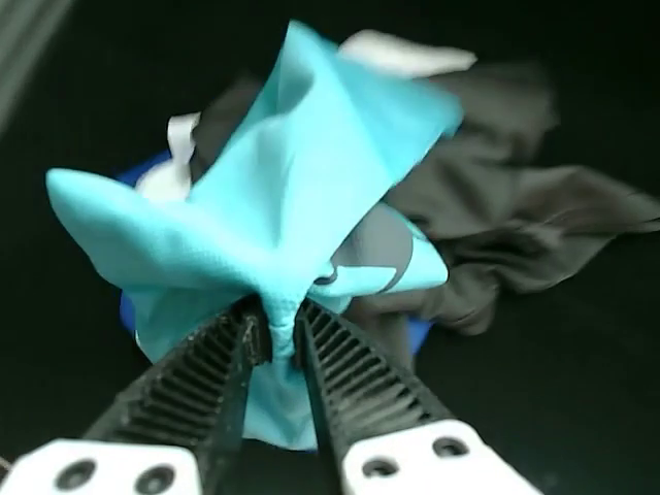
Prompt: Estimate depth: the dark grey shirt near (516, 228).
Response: 0.286m

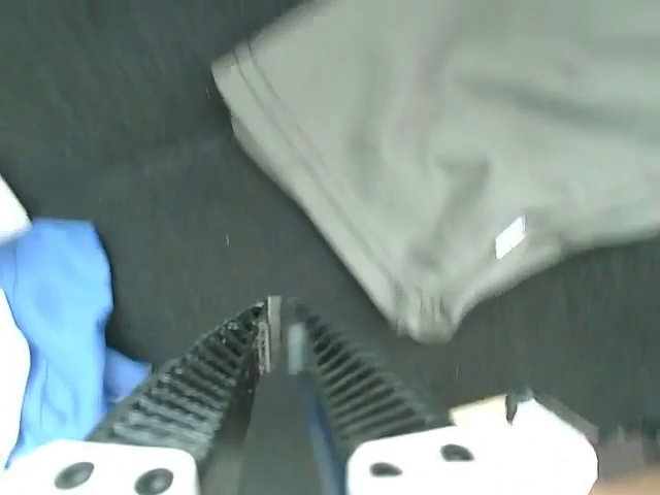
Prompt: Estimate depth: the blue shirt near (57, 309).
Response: 0.269m

